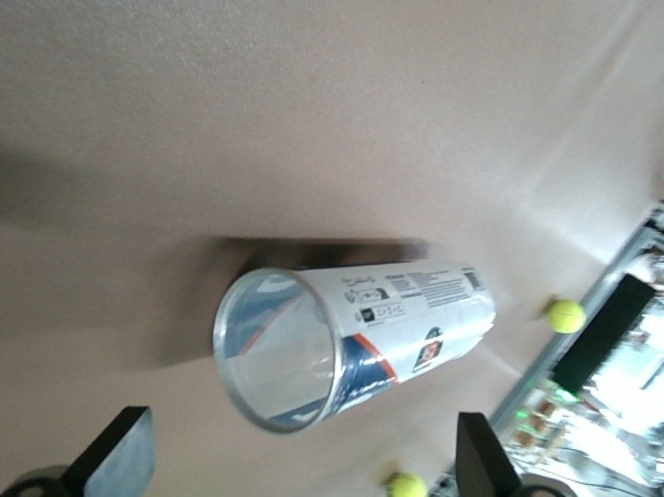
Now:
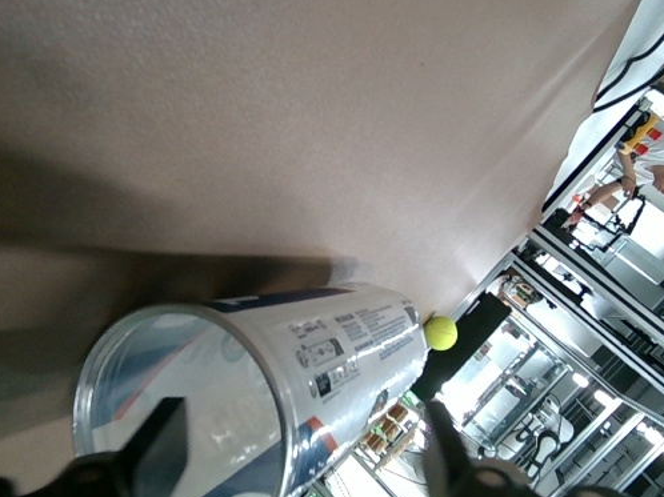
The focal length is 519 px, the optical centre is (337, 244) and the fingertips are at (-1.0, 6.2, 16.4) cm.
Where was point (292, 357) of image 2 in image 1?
[341, 296]
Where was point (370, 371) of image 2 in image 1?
[416, 313]
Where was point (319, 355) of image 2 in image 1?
[365, 296]
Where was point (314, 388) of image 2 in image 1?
[358, 316]
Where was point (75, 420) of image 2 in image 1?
[215, 350]
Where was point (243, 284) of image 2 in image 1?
[324, 259]
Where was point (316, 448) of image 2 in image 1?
[372, 368]
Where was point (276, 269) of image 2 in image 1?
[346, 248]
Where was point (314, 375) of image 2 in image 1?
[359, 308]
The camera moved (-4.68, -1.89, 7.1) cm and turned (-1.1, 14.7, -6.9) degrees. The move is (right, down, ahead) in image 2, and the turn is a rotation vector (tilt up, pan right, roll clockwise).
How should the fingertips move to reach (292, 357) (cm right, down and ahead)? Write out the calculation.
Match in image 1: (341, 296)
Lens distortion: small
Without the rotation = (341, 296) rotated by (1.1, -14.7, 6.9) degrees = (200, 279)
Shift in x = 200 - 292 = -92 px
Pixels from centre = 200 - 337 = -137 px
Depth = (focal length * move right - pixels from centre * move ahead) / shift = (519 * (-4.68) - (-137) * 7.1) / (-92) = (-2428.92 - (-972.7)) / (-92) = -1456.22 / (-92) = 15.8 cm
Right of the camera = (x - centre x) * depth / focal length = (292 - 337) * 15.8 / 519 = -1.4 cm
Down from the camera = (y - centre y) * depth / focal length = (357 - 244) * 15.8 / 519 = 3.4 cm
From the fingertips = (right, down, depth) - fingertips = (-1.4, 3.4, 15.8) - (-1.0, 6.2, 16.4) = (-0.4, -2.8, -0.6) cm
Between the fingers? no
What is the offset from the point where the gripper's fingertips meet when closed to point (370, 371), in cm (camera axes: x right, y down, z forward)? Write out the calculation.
Match in image 1: (416, 313)
Lens distortion: small
Without the rotation = (416, 313) rotated by (1.1, -14.7, 6.9) degrees = (274, 304)
Shift in x = 274 - 370 = -96 px
Pixels from centre = 274 - 337 = -63 px
Depth = (focal length * move right - pixels from centre * move ahead) / shift = (519 * (-4.68) - (-63) * 7.1) / (-96) = (-2428.92 - (-447.3)) / (-96) = -1981.62 / (-96) = 20.6 cm
Right of the camera = (x - centre x) * depth / focal length = (370 - 337) * 20.6 / 519 = 1.3 cm
Down from the camera = (y - centre y) * depth / focal length = (371 - 244) * 20.6 / 519 = 5.0 cm
From the fingertips = (right, down, depth) - fingertips = (1.3, 5.0, 20.6) - (-1.0, 6.2, 16.4) = (2.3, -1.2, 4.2) cm
Between the fingers? no
